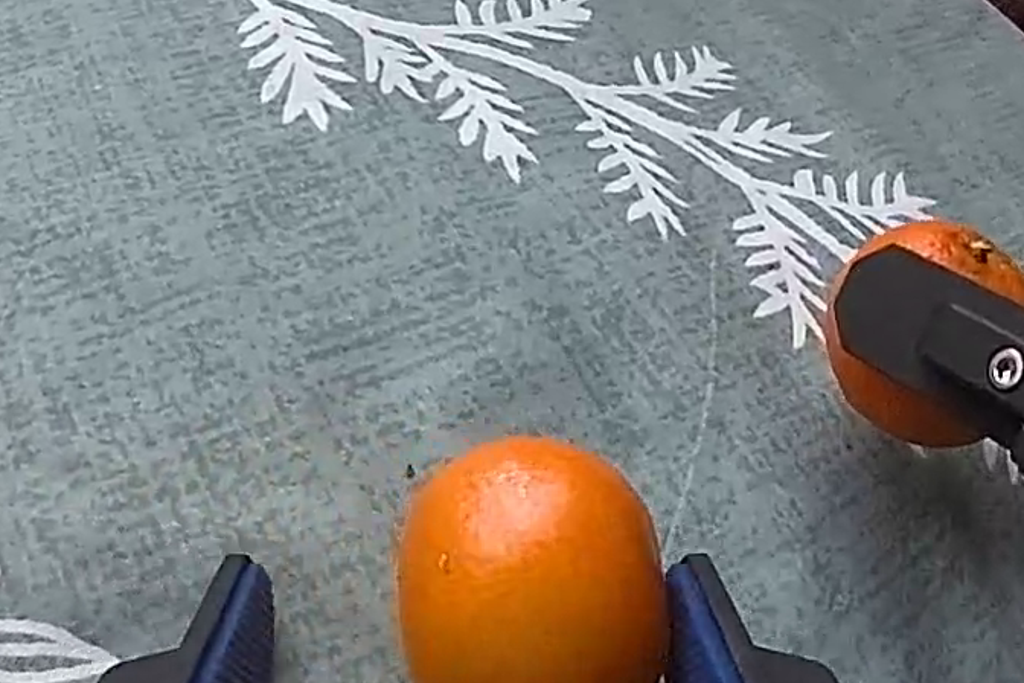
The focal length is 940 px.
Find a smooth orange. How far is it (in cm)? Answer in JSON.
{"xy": [532, 596], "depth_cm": 10.5}
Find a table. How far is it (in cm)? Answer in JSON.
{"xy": [14, 200], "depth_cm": 16.2}
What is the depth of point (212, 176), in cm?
17.4
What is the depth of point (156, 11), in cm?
20.1
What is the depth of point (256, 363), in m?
0.15
